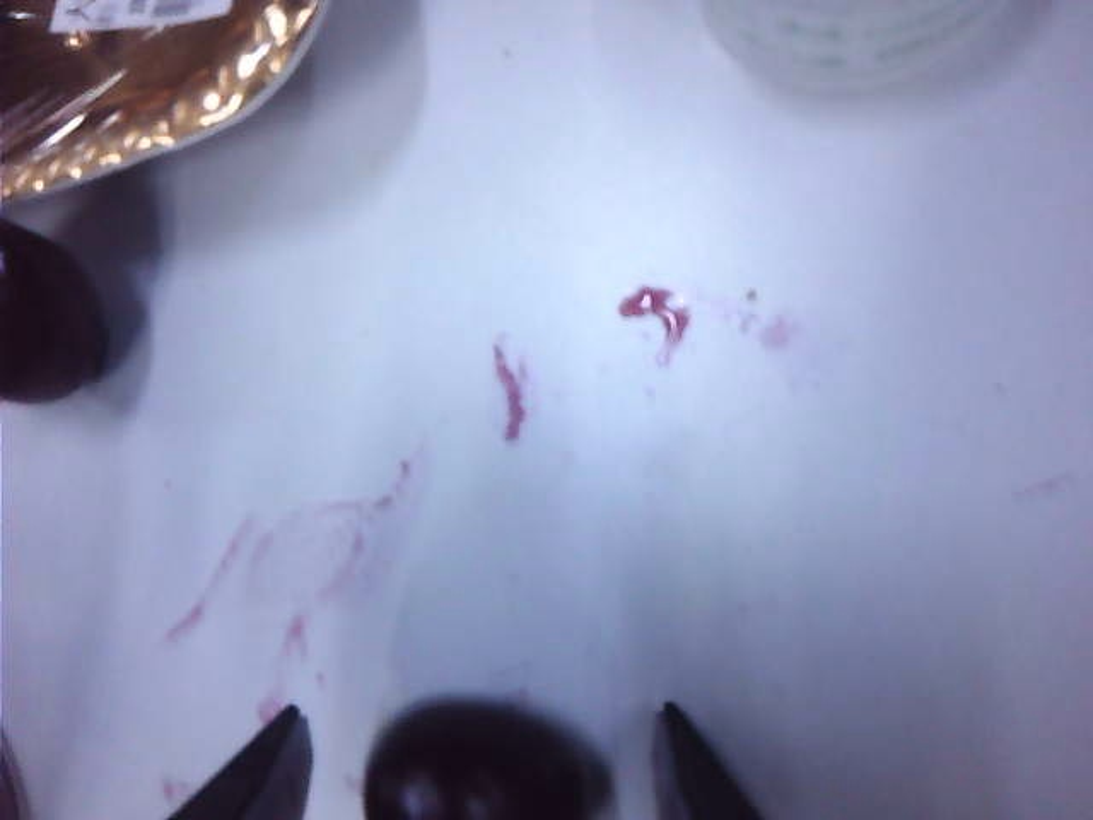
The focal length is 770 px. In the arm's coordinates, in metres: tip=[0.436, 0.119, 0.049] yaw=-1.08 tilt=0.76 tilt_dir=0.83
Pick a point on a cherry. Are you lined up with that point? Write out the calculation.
Cherry: pixel (487, 766)
Going straight down, the gripper lands at: (494, 704)
Gap right in the picture ≈ 0.001 m
Gap up in the picture ≈ -0.006 m
Picture right, in the arm's axes = (cos(yaw), sin(yaw)) = (cos(-1.08), sin(-1.08)) = (0.471, -0.882)
Picture up, in the arm's axes = (-sin(yaw), cos(yaw)) = (0.882, 0.471)
Move = gap right · picture right + gap up · picture up = 0.001 · (0.471, -0.882) + (-0.006) · (0.882, 0.471) = (-0.005, -0.004) m
New position = tip + move = (0.436, 0.119) + (-0.005, -0.004) = (0.431, 0.115) m
Distance to move = √((-0.005)² + (-0.004)²) = 0.006 m
Lined up (within 0.02 m)? 0.006 < 0.02, so yes
